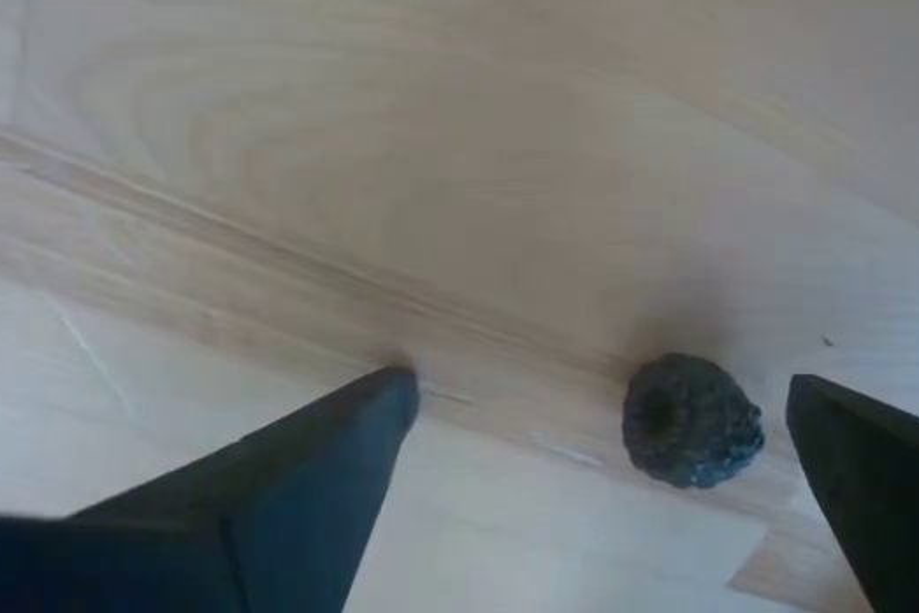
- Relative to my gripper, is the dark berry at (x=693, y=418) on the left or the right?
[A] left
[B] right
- [B]
